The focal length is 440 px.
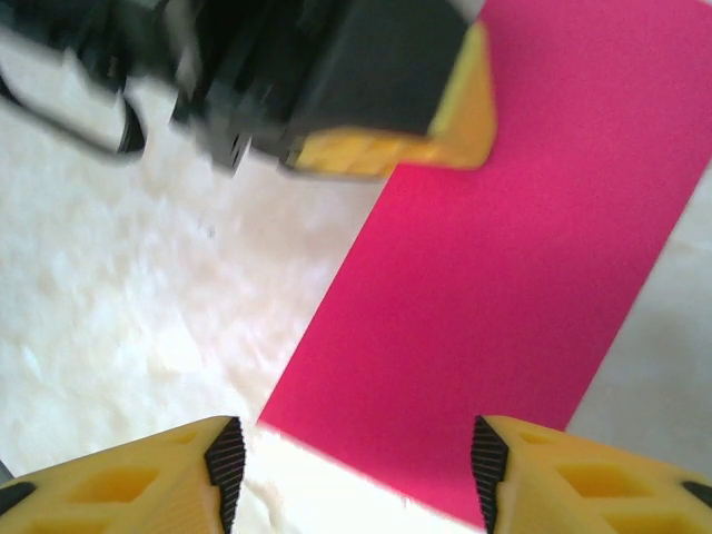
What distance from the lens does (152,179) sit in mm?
258

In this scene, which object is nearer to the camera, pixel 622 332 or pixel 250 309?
pixel 622 332

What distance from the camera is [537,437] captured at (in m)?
0.08

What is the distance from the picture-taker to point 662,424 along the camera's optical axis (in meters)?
0.14

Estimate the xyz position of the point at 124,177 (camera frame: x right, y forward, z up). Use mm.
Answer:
(-144, 269, 59)

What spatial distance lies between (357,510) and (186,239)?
0.522 feet

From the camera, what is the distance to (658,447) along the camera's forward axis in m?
0.14

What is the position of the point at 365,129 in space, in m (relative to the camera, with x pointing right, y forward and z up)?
(0.002, 0.111, 0.036)

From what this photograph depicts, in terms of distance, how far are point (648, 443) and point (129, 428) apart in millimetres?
228

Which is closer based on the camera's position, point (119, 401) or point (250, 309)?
point (250, 309)

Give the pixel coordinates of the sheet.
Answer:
[523, 267]

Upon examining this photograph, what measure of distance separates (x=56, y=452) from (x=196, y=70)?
0.24m

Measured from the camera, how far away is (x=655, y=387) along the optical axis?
142mm

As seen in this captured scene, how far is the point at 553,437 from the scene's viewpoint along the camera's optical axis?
0.253 ft

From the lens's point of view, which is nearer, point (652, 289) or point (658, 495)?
point (658, 495)

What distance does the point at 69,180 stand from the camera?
0.953 ft

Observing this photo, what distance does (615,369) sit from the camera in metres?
0.15

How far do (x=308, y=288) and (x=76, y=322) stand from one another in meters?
0.16
